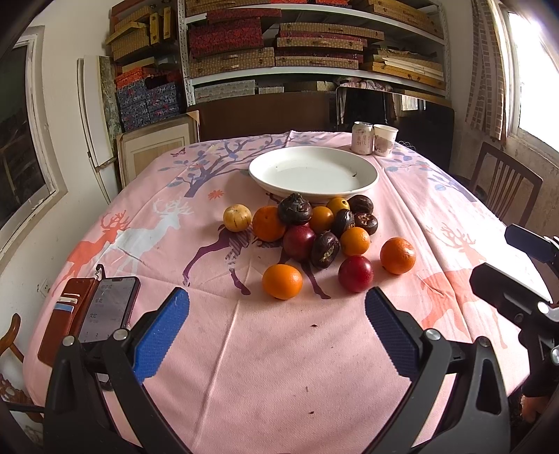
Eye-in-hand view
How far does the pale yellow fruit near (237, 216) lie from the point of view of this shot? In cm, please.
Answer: 29.0
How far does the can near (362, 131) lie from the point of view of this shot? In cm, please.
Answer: 51.5
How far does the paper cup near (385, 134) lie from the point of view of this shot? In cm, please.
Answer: 49.5
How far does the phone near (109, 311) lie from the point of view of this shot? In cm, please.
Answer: 18.3
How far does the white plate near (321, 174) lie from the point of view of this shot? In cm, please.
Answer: 43.7
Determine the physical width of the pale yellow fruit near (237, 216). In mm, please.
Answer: 40
